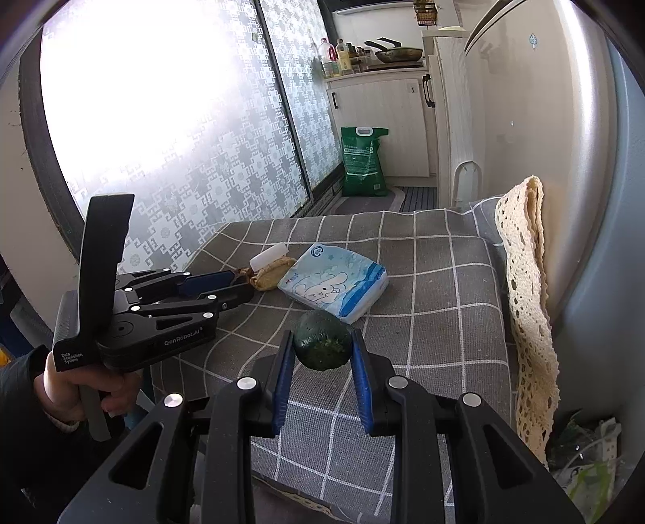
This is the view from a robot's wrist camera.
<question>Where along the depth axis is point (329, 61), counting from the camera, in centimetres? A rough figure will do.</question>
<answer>103 cm</answer>
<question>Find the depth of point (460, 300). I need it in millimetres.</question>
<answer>145 mm</answer>
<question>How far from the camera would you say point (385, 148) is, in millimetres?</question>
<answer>1268 mm</answer>
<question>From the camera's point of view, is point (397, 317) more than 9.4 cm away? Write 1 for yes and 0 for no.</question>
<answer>1</answer>
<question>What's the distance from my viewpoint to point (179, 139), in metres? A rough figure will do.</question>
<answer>0.51 m</answer>
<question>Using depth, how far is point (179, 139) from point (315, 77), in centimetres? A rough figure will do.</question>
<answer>104 cm</answer>
